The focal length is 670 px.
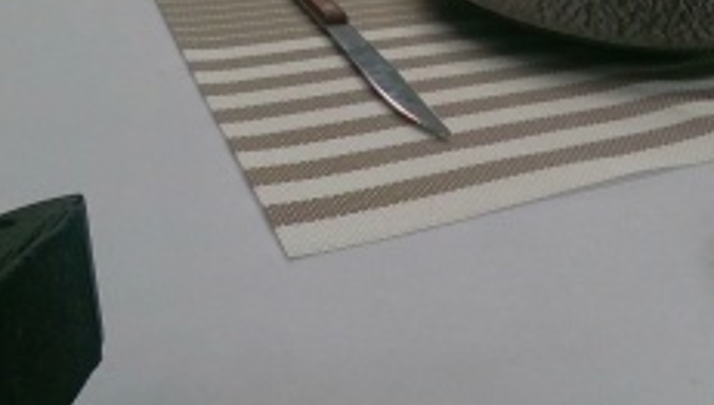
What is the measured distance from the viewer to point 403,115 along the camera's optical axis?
0.274m

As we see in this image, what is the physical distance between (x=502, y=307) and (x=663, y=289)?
5.1cm

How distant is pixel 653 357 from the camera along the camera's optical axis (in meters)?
0.180

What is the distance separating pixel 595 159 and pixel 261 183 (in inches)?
4.98

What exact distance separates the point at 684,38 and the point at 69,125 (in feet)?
0.925

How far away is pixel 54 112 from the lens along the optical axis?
26.6 cm

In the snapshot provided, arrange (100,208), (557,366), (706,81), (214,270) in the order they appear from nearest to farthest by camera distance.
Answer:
(557,366)
(214,270)
(100,208)
(706,81)

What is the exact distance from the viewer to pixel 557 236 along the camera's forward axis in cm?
21.8

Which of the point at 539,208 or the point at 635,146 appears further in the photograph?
the point at 635,146

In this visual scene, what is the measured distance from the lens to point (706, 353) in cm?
18.2

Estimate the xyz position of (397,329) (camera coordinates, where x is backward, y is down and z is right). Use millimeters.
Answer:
(-185, 35, 11)

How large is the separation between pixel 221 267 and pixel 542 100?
0.539 ft

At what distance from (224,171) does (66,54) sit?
12.2cm

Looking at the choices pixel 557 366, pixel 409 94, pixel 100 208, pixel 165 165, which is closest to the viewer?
pixel 557 366

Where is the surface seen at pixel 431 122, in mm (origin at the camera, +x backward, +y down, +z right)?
(-267, -32, 29)

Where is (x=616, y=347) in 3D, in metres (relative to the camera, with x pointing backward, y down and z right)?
(-0.182, 0.040, 0.071)

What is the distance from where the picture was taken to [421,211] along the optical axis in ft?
0.739

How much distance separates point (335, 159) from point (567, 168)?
86 mm

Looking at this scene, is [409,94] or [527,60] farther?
[527,60]

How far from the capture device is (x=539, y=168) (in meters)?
0.249

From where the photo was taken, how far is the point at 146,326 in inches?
7.19

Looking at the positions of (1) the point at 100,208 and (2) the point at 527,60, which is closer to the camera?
(1) the point at 100,208

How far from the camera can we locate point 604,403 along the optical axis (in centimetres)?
16.8
